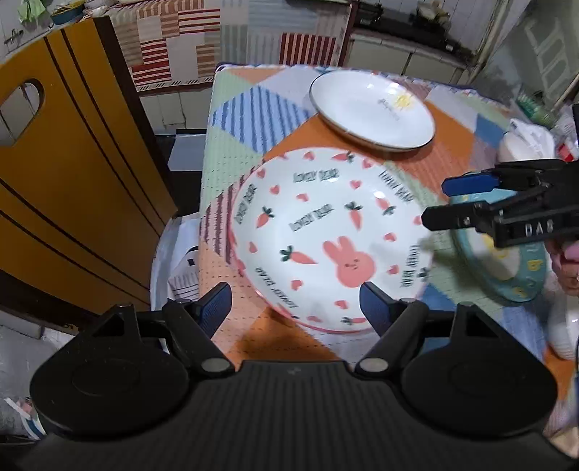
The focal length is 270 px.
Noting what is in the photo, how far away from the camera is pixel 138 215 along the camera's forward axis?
0.470 m

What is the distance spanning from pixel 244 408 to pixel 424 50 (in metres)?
1.606

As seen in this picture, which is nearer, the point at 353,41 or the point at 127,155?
the point at 127,155

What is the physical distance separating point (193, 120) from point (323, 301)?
1427 mm

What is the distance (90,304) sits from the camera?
0.345 meters

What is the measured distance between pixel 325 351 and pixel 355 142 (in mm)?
279

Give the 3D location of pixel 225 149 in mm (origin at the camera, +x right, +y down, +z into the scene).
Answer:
(-89, -97, 339)

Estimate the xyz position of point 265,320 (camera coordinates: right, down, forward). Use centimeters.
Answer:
(-2.5, 8.9, 23.5)

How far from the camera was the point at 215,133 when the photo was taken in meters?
0.353

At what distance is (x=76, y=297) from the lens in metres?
0.318

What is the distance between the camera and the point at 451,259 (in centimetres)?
28.7

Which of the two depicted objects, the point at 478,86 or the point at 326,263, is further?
the point at 478,86

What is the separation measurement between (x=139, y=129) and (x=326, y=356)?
0.474 metres

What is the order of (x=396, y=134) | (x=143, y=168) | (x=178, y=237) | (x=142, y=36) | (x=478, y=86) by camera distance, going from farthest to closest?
(x=478, y=86) → (x=142, y=36) → (x=178, y=237) → (x=143, y=168) → (x=396, y=134)

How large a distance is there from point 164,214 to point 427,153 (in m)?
0.549

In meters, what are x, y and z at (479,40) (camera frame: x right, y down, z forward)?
(0.918, -0.898, 0.855)

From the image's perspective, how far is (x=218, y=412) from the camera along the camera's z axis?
44mm

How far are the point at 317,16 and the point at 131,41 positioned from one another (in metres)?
0.864

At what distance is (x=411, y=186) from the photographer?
340 mm

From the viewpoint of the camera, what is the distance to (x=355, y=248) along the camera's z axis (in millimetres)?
274

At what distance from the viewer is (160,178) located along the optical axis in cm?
53.1

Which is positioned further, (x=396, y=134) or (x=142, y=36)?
(x=142, y=36)

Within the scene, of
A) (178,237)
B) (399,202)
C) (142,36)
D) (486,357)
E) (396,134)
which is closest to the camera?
(486,357)
